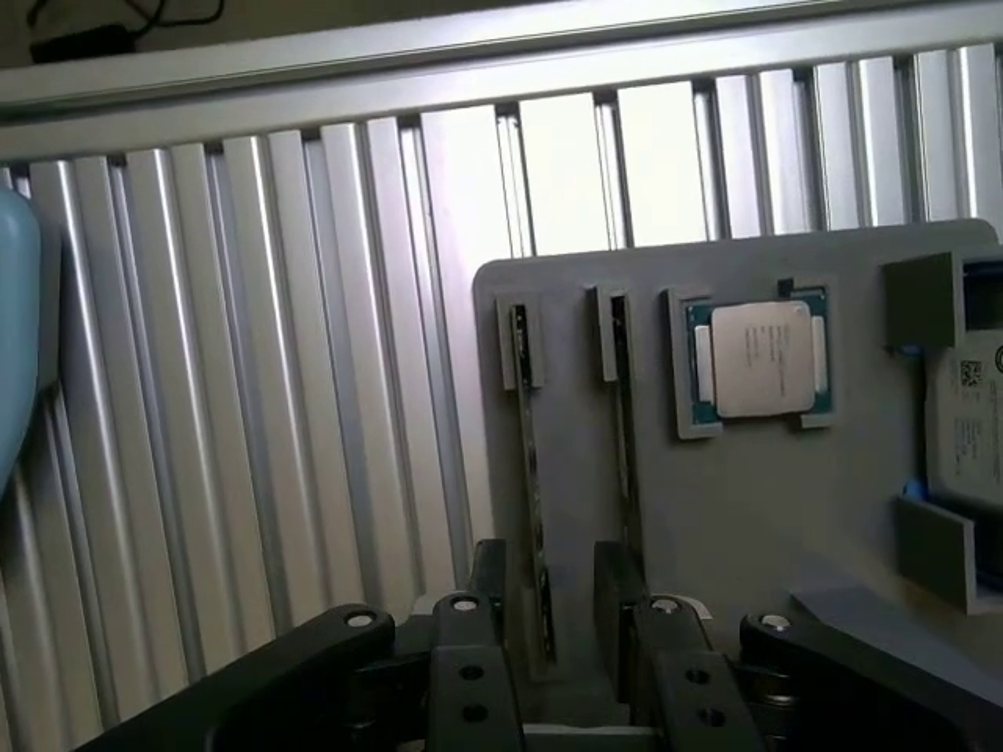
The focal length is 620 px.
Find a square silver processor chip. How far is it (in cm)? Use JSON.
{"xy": [760, 340], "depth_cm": 23.0}
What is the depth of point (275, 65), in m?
0.245
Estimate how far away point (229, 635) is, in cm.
26.1
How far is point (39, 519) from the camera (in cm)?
26.0
